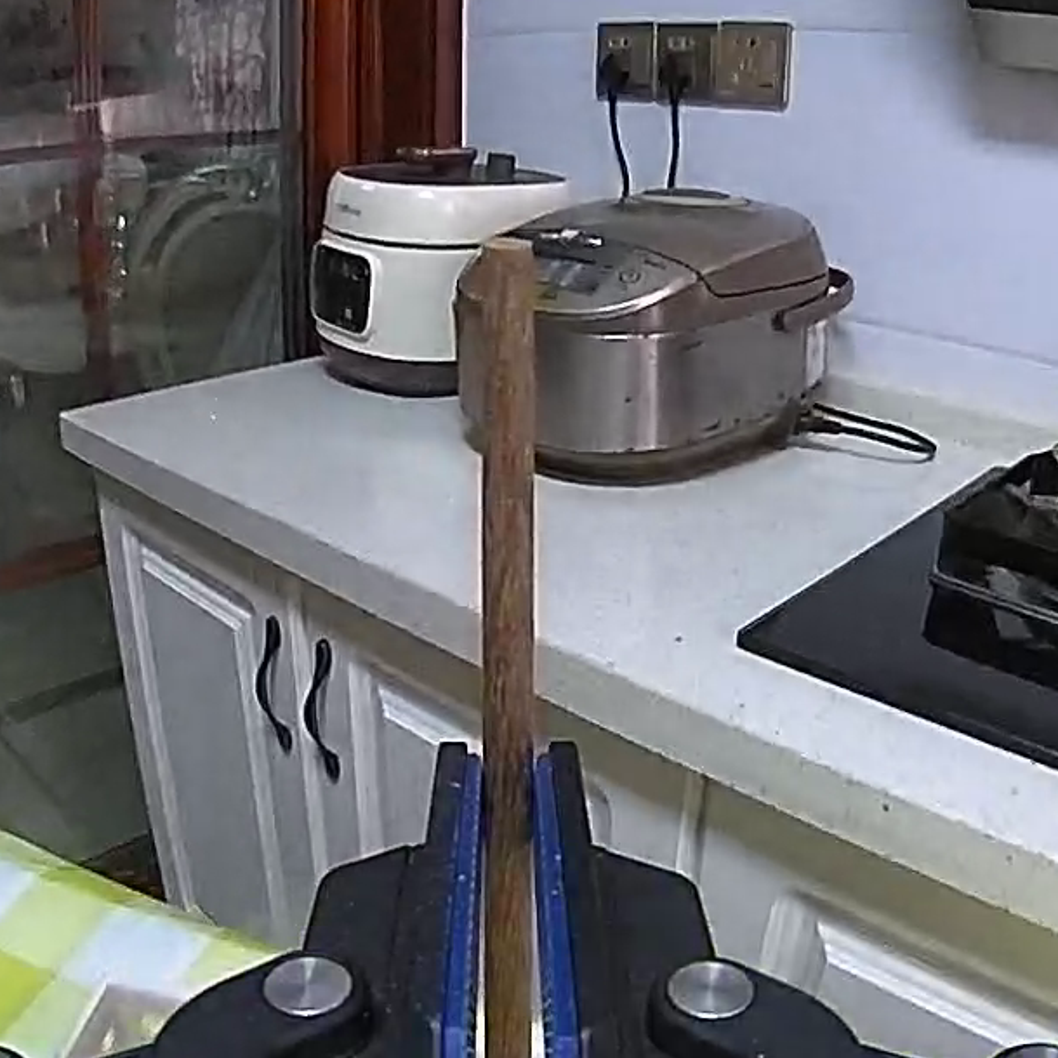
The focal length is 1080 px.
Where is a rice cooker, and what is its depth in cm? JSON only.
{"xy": [412, 219], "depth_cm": 103.5}
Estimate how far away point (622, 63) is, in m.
1.173
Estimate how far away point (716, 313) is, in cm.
82.5
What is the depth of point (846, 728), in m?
0.522
